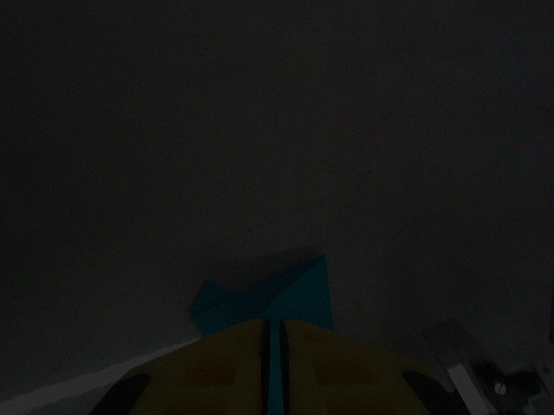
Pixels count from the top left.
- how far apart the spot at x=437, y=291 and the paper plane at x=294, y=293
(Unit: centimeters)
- 17.6 cm
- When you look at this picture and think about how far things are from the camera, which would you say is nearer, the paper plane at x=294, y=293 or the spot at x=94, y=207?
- The spot at x=94, y=207
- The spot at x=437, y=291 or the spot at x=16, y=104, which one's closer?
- The spot at x=16, y=104
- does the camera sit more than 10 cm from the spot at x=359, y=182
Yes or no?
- Yes
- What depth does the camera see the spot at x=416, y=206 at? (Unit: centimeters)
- 25.2 cm
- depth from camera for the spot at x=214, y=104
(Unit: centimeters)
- 14.4 cm
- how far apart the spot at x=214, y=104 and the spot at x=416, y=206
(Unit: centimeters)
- 17.6 cm
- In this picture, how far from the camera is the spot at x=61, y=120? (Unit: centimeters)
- 11.0 cm
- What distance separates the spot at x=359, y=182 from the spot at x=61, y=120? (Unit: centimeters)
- 15.7 cm
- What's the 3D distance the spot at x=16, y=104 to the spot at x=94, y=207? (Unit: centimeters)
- 3.8 cm
